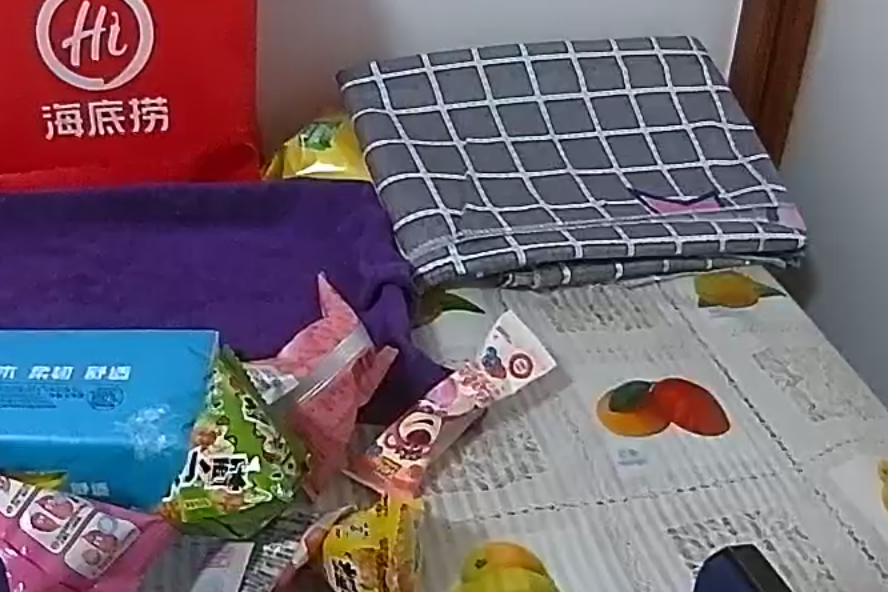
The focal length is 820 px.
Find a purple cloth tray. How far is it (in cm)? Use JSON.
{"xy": [234, 258], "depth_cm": 56.8}
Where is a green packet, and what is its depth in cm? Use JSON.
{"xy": [240, 475], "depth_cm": 31.3}
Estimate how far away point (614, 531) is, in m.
0.374
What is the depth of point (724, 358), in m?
0.487
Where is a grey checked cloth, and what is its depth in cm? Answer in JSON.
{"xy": [567, 162], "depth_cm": 61.6}
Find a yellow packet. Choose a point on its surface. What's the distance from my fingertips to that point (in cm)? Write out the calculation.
Where the fingertips would meet: at (358, 540), depth: about 12.9 cm
Yellow packet: at (367, 552), depth: about 31.1 cm
Forward = object depth - fingertip depth = 31.1 - 12.9 = 18.2 cm
Right of the fingertips: about 0.5 cm
Down from the fingertips: about 5.6 cm
Distance = sqrt(forward^2 + right^2 + down^2) = sqrt(18.2^2 + 0.5^2 + 5.6^2) = 19.0 cm
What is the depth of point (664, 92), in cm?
65.7
